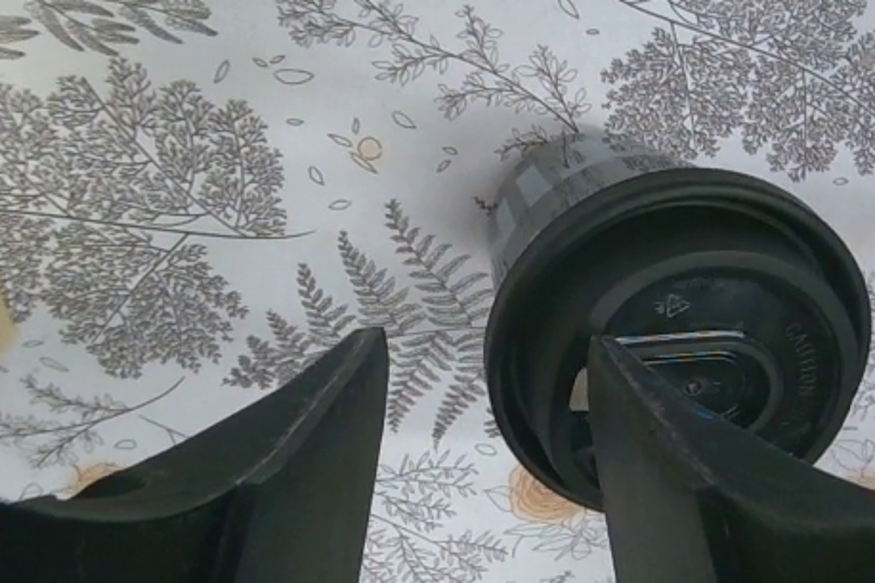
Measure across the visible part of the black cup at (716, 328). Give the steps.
Real size: about 7.9 cm
Edges: (491, 314), (869, 338)
Apparent size = sqrt((869 - 491)^2 + (338 - 314)^2) = 379 px
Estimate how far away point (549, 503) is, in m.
0.314
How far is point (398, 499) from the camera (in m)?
0.301
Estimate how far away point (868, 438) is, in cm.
33.2
